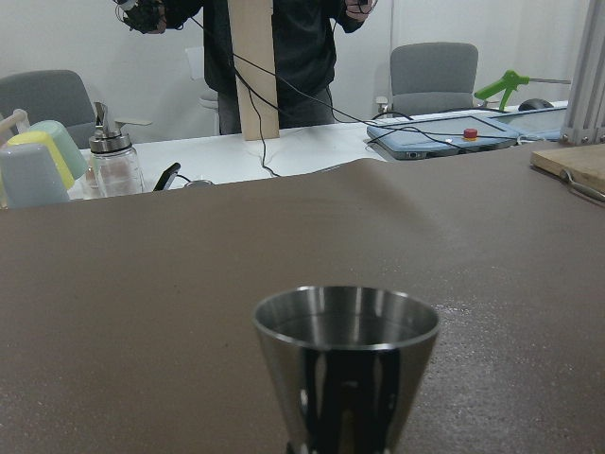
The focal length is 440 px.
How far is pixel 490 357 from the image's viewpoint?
10.79 inches

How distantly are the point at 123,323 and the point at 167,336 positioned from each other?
41mm

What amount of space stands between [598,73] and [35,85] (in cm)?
209.3

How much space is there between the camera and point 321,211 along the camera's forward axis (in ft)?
1.59

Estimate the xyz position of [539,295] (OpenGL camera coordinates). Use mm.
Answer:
(178, -50, -330)

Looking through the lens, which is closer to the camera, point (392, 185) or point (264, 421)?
point (264, 421)

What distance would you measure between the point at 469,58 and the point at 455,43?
10.4cm

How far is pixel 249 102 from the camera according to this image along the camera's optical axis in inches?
45.08

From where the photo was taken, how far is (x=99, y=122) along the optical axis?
576 millimetres

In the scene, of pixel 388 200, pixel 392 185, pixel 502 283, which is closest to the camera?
pixel 502 283

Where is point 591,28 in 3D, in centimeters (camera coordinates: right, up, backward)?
(38.4, 26.8, -58.2)

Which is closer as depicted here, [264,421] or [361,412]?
[361,412]

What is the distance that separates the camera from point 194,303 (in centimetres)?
34.1

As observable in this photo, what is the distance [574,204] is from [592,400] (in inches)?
11.49

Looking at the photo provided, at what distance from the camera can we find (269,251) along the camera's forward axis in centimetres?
41.1

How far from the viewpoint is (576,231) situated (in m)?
0.42

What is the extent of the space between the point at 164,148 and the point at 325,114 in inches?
19.46

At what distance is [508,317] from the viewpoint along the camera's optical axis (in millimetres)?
309

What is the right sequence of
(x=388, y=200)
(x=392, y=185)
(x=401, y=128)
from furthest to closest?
(x=401, y=128), (x=392, y=185), (x=388, y=200)

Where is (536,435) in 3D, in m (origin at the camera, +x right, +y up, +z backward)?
(0.119, -0.105, -0.223)

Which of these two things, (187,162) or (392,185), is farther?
(187,162)

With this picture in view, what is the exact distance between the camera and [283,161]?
1.00 metres

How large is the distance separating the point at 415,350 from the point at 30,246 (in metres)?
0.42
